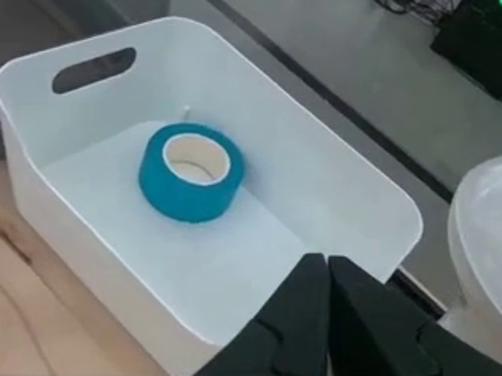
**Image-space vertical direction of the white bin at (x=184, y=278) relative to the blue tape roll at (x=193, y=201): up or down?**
down

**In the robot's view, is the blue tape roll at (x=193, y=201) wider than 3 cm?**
Yes.

